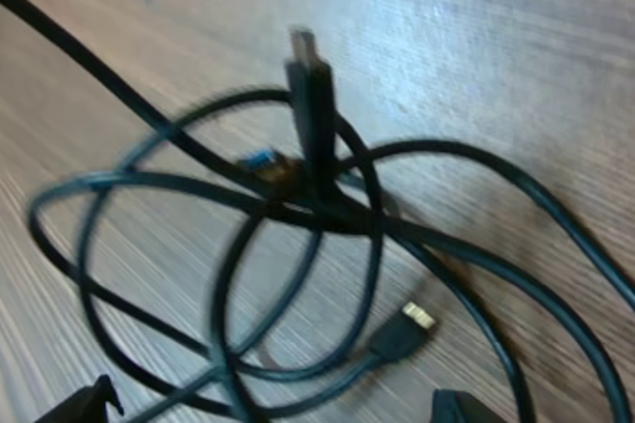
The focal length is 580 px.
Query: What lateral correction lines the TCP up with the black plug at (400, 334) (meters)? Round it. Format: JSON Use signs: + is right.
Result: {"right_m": 0.05}
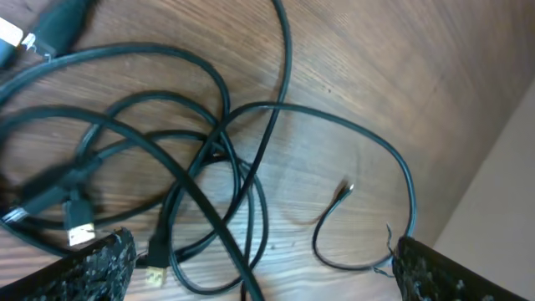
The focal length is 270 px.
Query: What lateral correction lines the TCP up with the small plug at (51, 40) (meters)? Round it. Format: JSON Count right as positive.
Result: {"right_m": -0.10}
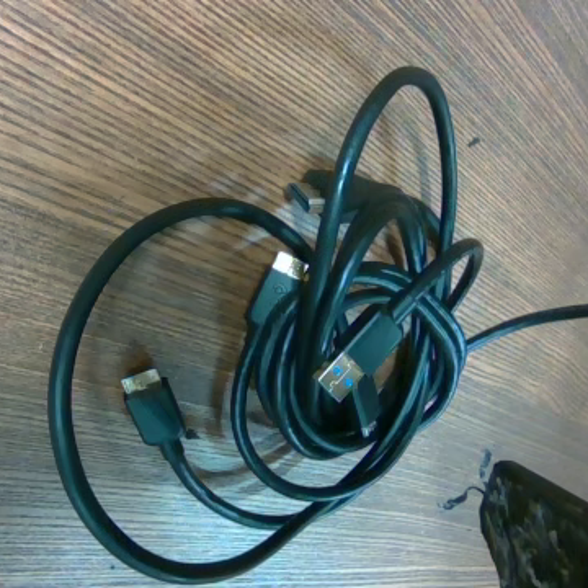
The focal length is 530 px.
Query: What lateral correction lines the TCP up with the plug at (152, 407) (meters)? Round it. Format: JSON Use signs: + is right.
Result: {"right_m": -0.03}
